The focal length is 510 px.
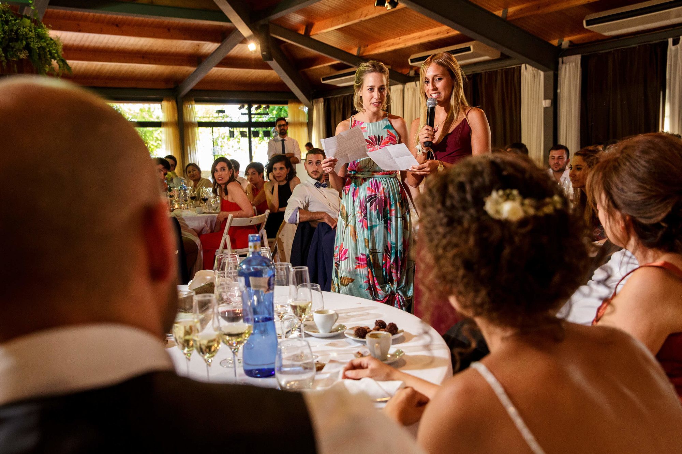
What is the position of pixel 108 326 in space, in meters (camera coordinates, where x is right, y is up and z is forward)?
(-0.20, -0.09, 0.44)

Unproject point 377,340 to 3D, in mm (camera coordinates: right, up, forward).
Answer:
(96, -296, 1335)

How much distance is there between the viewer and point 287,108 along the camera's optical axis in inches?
522

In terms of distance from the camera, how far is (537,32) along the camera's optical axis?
7656 mm

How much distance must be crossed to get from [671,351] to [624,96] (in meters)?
7.31

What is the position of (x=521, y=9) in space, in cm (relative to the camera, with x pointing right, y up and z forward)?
(241, 291, 686)

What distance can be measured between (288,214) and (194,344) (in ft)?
11.0

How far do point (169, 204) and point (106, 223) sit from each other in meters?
6.04

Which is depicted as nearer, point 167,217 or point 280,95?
point 167,217

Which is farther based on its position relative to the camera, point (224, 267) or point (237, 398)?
point (224, 267)

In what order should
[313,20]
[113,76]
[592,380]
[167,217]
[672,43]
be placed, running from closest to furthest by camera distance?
[167,217]
[592,380]
[672,43]
[313,20]
[113,76]

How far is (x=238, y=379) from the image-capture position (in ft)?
4.01

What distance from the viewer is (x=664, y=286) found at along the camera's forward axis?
1.16 m

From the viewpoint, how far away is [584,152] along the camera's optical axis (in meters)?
3.87

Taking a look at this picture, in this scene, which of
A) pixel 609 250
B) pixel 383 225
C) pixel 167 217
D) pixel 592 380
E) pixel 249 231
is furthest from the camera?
pixel 249 231

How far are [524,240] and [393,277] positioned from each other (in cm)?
222

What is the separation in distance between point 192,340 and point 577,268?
0.80 meters

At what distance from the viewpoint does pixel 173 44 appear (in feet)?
31.1

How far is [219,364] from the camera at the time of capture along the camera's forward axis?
4.41ft

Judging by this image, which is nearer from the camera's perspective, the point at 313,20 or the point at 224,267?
the point at 224,267

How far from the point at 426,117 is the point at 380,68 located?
0.41 meters

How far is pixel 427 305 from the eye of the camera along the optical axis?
966 millimetres

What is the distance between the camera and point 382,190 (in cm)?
296
